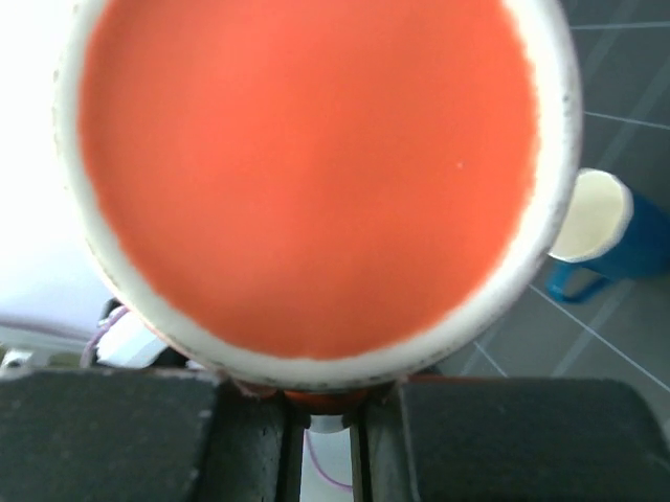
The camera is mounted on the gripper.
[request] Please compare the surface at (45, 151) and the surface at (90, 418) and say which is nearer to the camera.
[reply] The surface at (90, 418).
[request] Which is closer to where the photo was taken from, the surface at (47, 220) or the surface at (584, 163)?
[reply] The surface at (584, 163).
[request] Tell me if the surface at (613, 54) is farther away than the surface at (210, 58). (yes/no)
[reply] Yes.
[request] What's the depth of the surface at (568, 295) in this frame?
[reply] 46.2 cm.
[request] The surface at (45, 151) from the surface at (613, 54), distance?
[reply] 81.1 cm.
